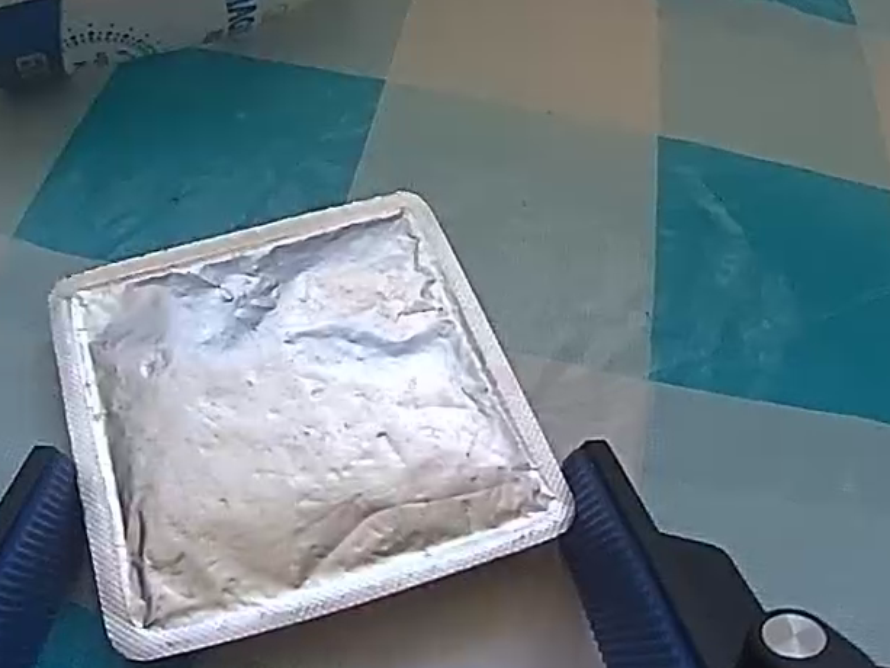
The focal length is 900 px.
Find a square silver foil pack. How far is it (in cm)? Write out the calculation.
Location: (304, 424)
Opposite edges: (79, 476), (507, 363)
Apparent size = √((507 - 79)² + (476 - 363)²) = 443 px
Real size ≈ 6.3 cm
Depth = focal length × real size / apparent size = 900 × 6.3 / 443 = 12.8 cm
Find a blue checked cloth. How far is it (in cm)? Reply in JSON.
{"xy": [796, 174], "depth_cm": 16.3}
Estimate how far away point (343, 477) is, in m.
0.116
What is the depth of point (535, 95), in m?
0.176
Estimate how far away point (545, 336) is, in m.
0.142
